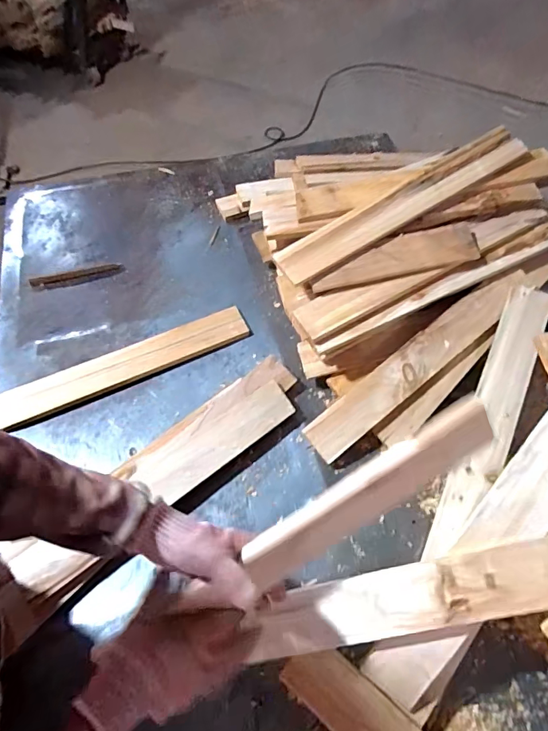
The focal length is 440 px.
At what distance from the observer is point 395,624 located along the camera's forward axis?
1.681 ft

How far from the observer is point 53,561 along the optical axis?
60.6 centimetres

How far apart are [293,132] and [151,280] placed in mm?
1683

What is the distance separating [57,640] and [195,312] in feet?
1.851

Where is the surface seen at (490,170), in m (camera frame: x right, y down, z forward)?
(0.372, -0.335, 0.756)

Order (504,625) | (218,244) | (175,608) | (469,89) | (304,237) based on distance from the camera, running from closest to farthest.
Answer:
(175,608) → (504,625) → (304,237) → (218,244) → (469,89)

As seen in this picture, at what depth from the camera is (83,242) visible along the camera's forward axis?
1002 mm

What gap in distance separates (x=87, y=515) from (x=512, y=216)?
0.792 meters

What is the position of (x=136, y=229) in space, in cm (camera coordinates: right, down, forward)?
(-32.2, -31.9, 103.2)

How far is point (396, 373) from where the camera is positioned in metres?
0.737

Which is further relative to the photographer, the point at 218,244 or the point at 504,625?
the point at 218,244

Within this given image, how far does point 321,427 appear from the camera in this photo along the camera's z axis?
72.2 centimetres

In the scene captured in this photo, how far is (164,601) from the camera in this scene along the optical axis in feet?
1.560

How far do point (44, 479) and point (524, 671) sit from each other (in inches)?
25.24

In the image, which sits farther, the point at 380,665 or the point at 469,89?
the point at 469,89

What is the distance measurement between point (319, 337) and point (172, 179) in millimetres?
637

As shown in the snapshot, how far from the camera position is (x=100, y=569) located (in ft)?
2.066

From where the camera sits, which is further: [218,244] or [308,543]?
[218,244]

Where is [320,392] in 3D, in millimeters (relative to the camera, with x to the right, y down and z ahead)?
(83, 47, 793)

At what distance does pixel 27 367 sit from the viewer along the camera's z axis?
0.810m

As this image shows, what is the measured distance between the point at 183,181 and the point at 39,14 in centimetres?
178.3

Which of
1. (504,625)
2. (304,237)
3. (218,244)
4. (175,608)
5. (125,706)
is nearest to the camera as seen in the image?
(125,706)

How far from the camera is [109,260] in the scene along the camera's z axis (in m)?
0.947
